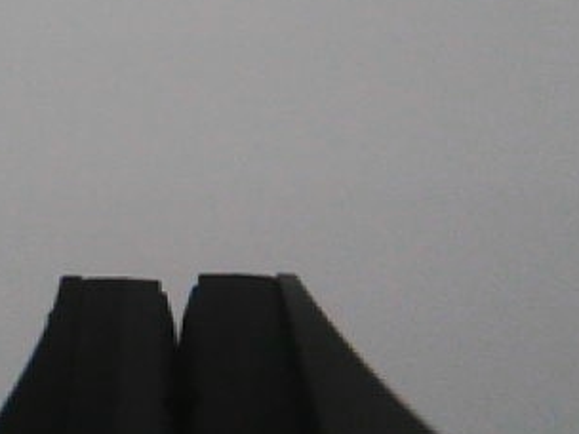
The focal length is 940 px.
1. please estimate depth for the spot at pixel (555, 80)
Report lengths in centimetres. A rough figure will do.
approx. 86 centimetres
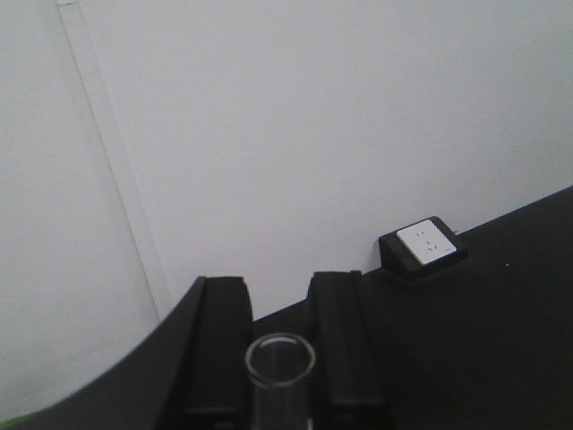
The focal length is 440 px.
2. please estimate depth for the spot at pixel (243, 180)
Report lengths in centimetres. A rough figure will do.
approx. 75 centimetres
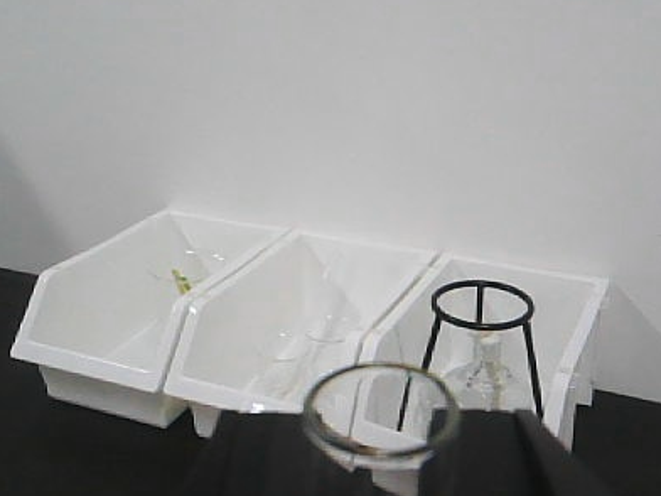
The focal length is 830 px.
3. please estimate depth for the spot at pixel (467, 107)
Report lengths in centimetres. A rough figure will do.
approx. 73 centimetres
